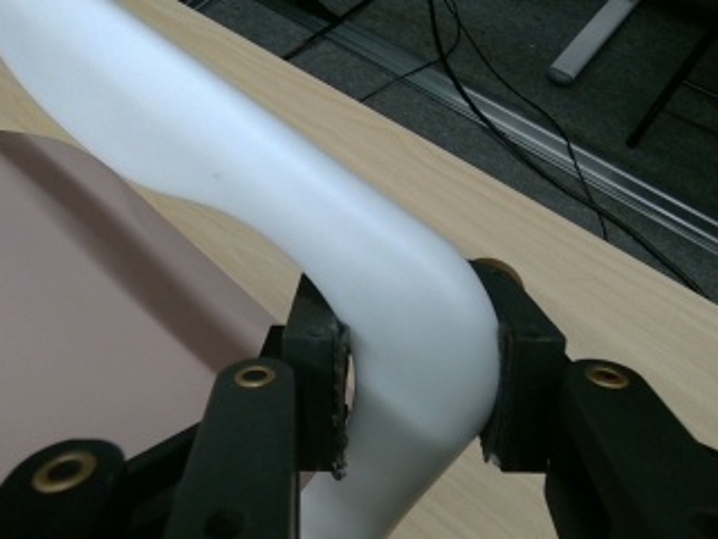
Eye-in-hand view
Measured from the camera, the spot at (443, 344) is 78 mm away.
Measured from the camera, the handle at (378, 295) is 79 mm away.
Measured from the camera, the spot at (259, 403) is 65 mm away.
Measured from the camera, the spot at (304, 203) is 80 mm away.
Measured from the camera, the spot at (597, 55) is 1305 mm away.
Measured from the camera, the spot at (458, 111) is 1238 mm away.
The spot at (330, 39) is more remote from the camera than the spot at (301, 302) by 1273 mm.
